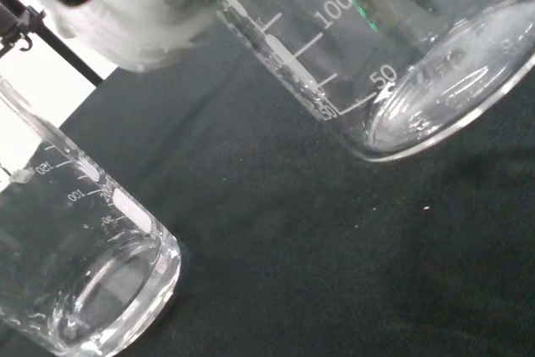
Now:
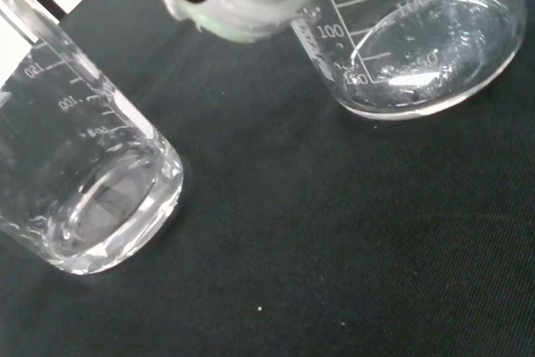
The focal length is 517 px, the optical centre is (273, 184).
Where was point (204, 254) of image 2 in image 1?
[191, 349]
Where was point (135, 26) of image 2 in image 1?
[154, 103]
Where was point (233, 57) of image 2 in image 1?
[238, 144]
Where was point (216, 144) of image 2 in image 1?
[214, 233]
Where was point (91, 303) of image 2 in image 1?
out of view
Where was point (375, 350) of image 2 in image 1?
out of view
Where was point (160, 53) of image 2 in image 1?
[173, 132]
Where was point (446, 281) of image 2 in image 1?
out of view
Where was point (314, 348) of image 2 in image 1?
out of view
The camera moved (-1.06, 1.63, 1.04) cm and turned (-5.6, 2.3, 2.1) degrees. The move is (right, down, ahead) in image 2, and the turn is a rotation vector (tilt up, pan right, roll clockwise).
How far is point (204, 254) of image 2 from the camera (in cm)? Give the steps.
Same point in image 1: (191, 349)
Lens distortion: small
Without the rotation = (191, 349) rotated by (5.6, -2.3, -2.1) degrees = (177, 299)
Shift in y = 299 - 254 = 45 px
Pixels from centre = 299 - 184 = 115 px
Depth = (focal length * move down - pixels from centre * move ahead) / shift = (517 * 1.63 - 115 * 1.04) / 45 = (842.71 - 119.6) / 45 = 723.11 / 45 = 16.1 cm
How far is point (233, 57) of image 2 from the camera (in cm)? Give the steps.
Same point in image 1: (238, 144)
Lens distortion: small
Without the rotation = (238, 144) rotated by (5.6, -2.3, -2.1) degrees = (214, 94)
Shift in y = 94 - 57 = 37 px
Pixels from centre = 94 - 184 = -90 px
Depth = (focal length * move down - pixels from centre * move ahead) / shift = (517 * 1.63 - (-90) * 1.04) / 37 = (842.71 - (-93.6)) / 37 = 936.31 / 37 = 25.3 cm
